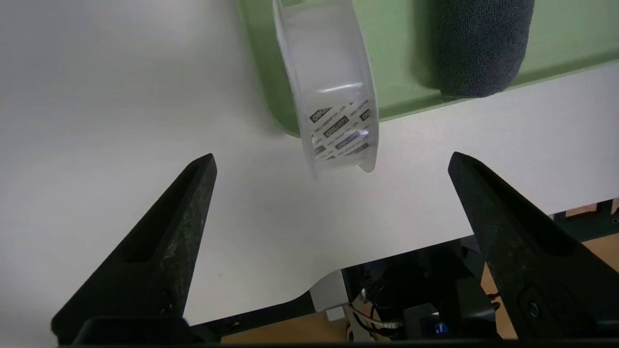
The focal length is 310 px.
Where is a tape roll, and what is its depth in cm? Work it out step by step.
Location: (316, 24)
Opposite edges: (293, 93), (371, 74)
Size in pixels = √((371 - 293)² + (93 - 74)²) = 80 px
Real size ≈ 3.5 cm
Depth = focal length · real size / size in pixels = 310 · 3.5 / 80 = 13.6 cm
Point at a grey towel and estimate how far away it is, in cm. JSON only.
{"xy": [482, 25], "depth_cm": 18.4}
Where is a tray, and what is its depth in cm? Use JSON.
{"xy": [572, 46], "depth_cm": 24.0}
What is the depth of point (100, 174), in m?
0.250
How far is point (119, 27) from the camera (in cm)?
21.0
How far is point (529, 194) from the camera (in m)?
0.295
